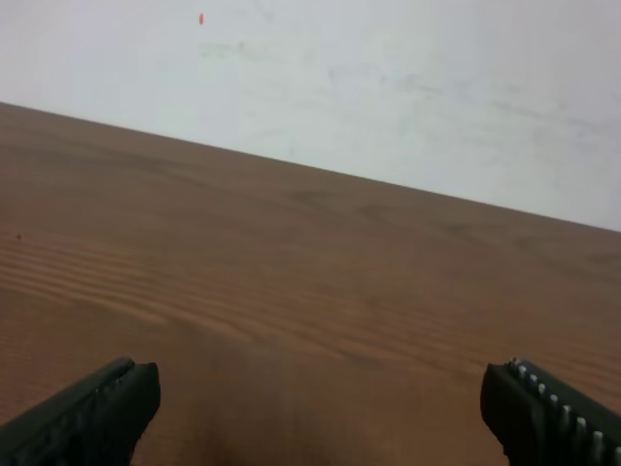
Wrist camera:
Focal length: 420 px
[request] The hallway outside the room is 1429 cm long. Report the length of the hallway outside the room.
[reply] 1429 cm.
[request] camera to the spot at <241, 214> longer than camera to the wall at pixel <424, 91>? Reply YES or NO.
[reply] NO
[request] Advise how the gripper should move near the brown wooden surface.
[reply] Approach slowly and avoid scraping it.
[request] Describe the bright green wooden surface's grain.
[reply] The wooden surface is brown, not green, with streaky grain.
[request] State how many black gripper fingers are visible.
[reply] Two.
[request] Need depth of the spot at <109, 62> from the camera. I need it in centimeters.
[reply] 57.4 centimetres
[request] Which of the spot at <280, 337> and the spot at <615, 203> is at the greater distance from the camera?
[reply] the spot at <615, 203>
[request] Of the spot at <559, 106> and the spot at <348, 376>, which has the smaller depth?
[reply] the spot at <348, 376>
